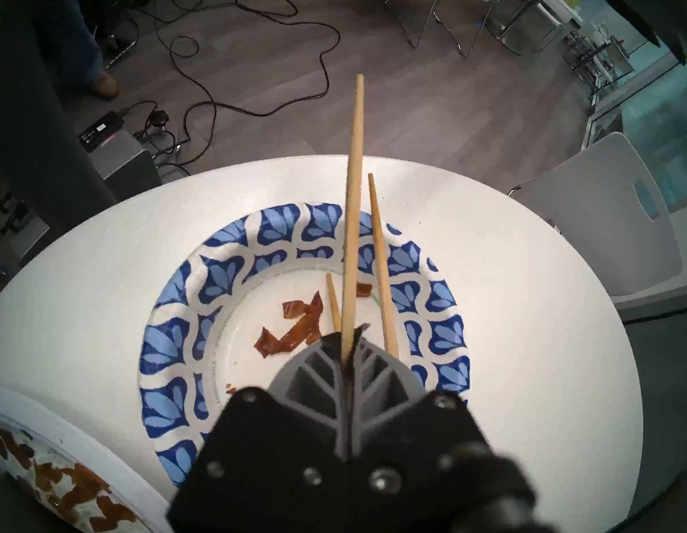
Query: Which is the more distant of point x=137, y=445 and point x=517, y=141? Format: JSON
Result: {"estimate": "point x=517, y=141"}
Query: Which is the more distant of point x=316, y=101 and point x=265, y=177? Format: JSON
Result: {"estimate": "point x=316, y=101"}
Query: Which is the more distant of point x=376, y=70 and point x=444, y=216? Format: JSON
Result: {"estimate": "point x=376, y=70"}
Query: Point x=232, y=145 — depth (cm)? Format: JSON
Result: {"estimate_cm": 102.6}
